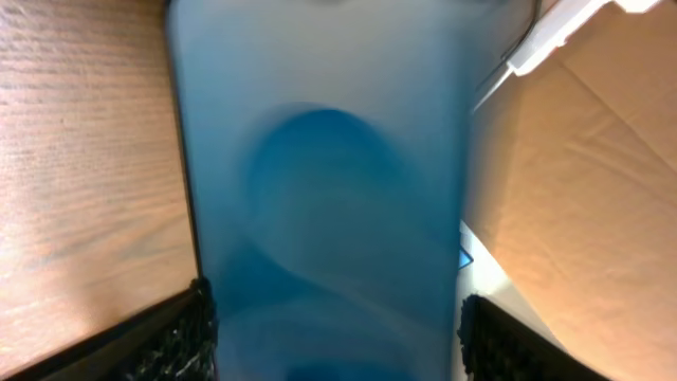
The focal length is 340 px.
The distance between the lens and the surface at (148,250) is 9.1 inches.
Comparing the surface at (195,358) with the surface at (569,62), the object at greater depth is the surface at (569,62).
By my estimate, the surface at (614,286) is 29.4 inches from the camera.
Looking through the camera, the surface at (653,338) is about 28.4 inches away.
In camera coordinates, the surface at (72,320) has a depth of 9.7 inches.
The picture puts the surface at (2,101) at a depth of 3.7 inches.
